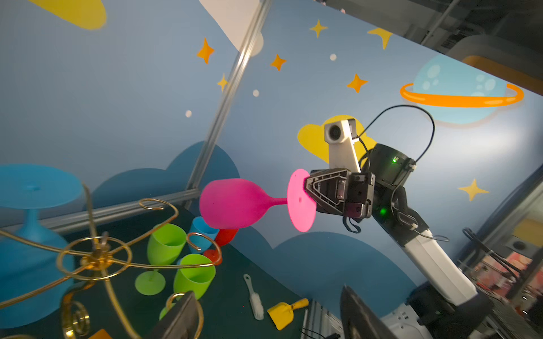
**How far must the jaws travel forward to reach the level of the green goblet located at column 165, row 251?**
It's 0.285 meters.

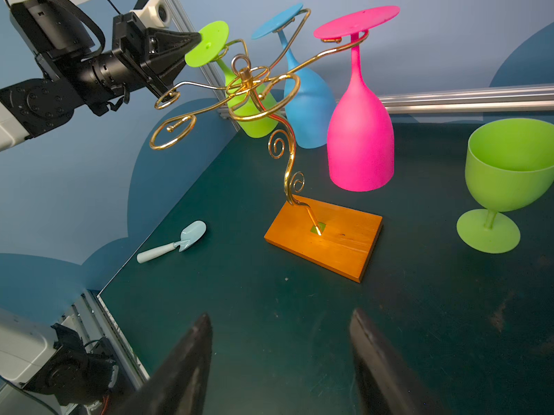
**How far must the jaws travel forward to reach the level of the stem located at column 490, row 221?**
It's 0.229 meters.

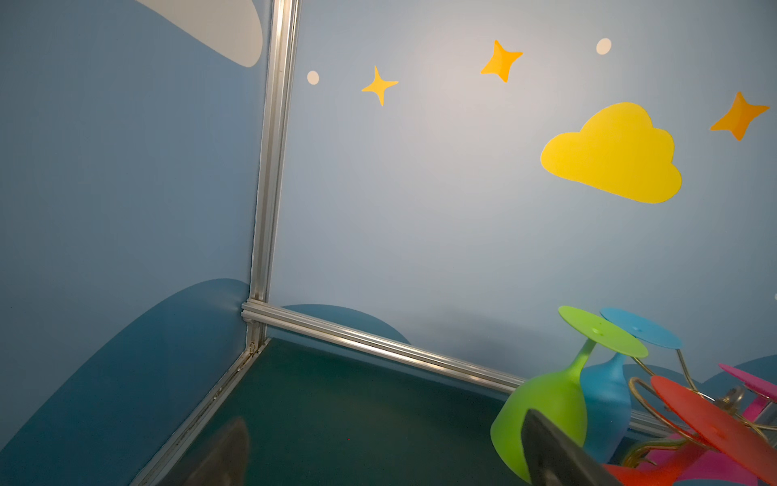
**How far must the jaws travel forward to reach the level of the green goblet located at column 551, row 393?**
It's 0.134 meters.

